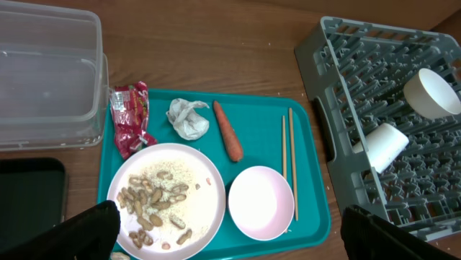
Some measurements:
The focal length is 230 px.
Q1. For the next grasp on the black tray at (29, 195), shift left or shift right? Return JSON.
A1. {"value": "left"}

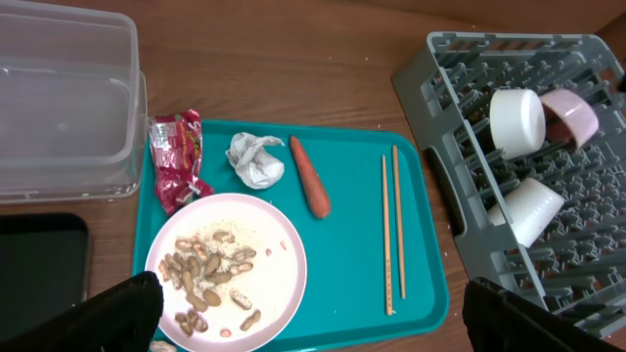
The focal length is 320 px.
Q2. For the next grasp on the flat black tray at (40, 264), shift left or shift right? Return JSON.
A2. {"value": "left"}

